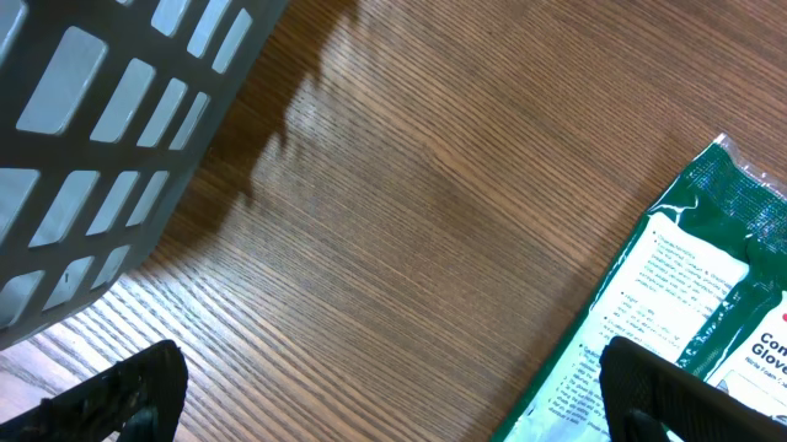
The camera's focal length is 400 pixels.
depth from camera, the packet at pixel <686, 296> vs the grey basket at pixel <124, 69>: farther
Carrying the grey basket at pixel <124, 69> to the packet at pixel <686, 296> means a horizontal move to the right in the frame.
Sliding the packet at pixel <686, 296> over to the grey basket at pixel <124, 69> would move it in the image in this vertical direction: up.
